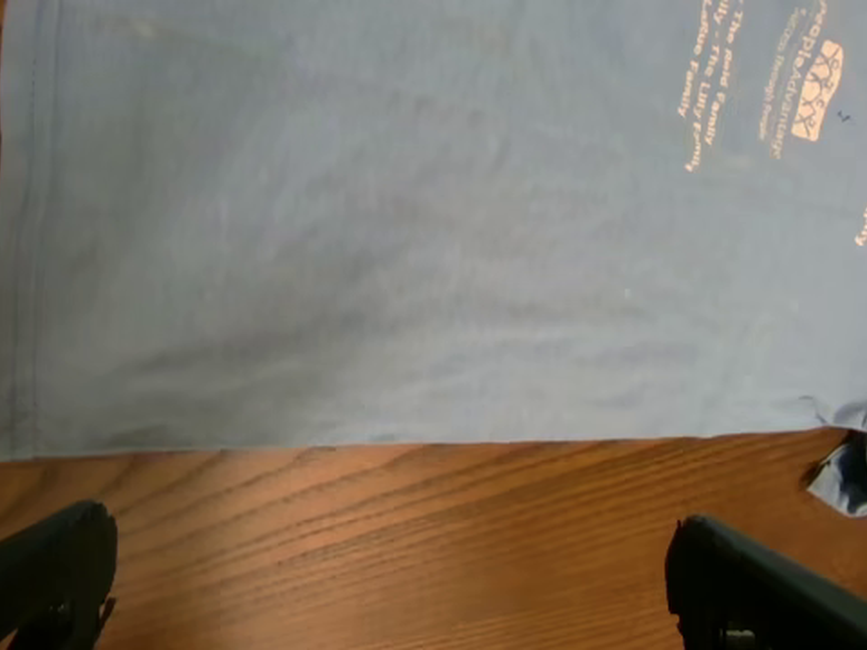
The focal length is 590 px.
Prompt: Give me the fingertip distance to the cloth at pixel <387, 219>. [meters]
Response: 0.150

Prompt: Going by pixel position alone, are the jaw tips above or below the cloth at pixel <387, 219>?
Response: below

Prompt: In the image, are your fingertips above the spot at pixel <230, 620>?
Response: yes

